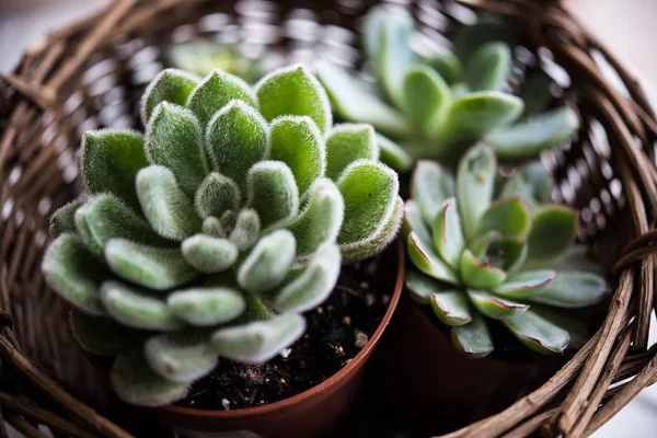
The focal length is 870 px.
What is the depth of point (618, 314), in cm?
22.6
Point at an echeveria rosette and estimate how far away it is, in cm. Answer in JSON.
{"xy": [214, 226], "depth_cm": 21.5}
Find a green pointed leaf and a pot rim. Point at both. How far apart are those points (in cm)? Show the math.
Green pointed leaf: at (395, 53), depth ≈ 28.7 cm
Pot rim: at (326, 382), depth ≈ 22.0 cm
Gap in the image plane ≈ 9.9 cm
Depth gap = 28.7 − 22.0 = 6.7 cm
Total distance = √(gap in the image plane² + depth gap²) = √(9.9² + 6.7²) = 12.0 cm
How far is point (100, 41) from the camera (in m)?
0.277
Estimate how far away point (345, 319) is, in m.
0.248
